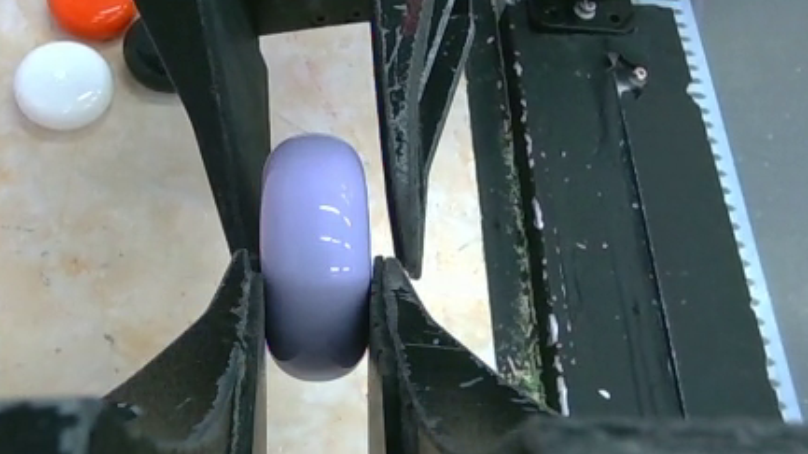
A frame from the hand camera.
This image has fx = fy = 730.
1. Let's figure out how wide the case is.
Approximately 2.0 cm.
